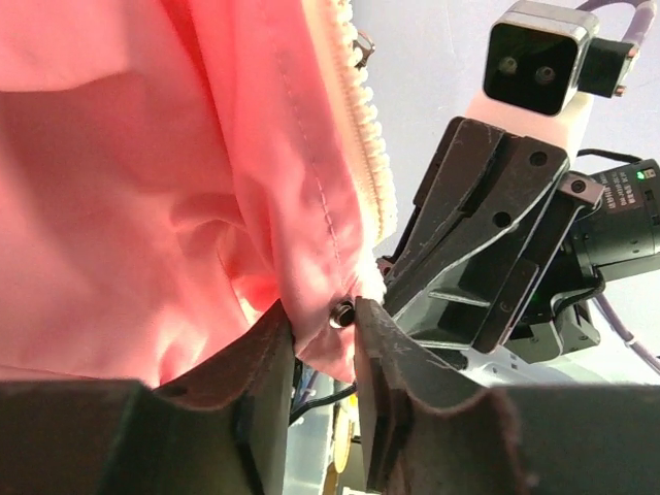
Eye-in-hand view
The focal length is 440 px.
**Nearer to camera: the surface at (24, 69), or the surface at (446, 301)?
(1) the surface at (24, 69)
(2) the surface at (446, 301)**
(1) the surface at (24, 69)

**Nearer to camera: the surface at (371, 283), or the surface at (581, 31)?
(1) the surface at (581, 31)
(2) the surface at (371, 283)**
(2) the surface at (371, 283)

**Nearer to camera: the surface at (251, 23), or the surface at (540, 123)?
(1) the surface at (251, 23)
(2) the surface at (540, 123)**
(1) the surface at (251, 23)

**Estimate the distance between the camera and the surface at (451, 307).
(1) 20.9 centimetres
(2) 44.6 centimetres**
(1) 20.9 centimetres

